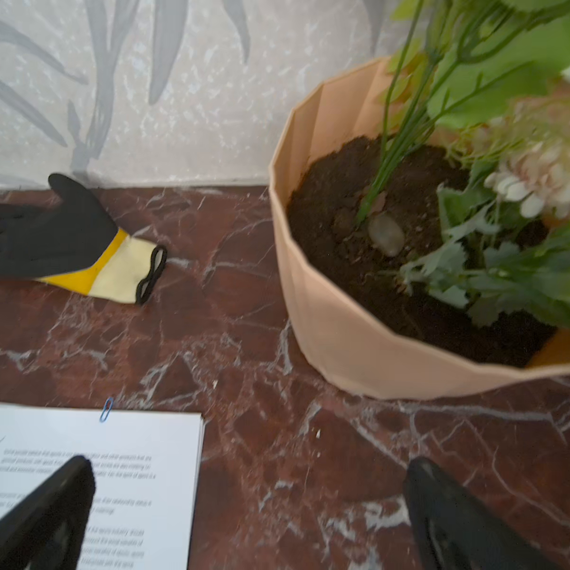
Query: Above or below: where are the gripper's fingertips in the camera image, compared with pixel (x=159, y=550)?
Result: In the camera image, the gripper's fingertips are above pixel (x=159, y=550).
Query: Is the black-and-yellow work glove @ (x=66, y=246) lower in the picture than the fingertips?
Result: No.
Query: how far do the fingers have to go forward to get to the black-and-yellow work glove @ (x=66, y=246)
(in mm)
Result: The remaining forward travel before the fingers are even with the black-and-yellow work glove @ (x=66, y=246) is 272 mm.
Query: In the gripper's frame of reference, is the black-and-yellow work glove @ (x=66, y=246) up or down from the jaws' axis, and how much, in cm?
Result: The gripper's vertical error to the black-and-yellow work glove @ (x=66, y=246), expressed in its own frame, is 3.3 cm down.
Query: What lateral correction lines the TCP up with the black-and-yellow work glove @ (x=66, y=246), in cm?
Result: The left/right gap between the gripper fingers and the black-and-yellow work glove @ (x=66, y=246) measures 20.4 cm left.
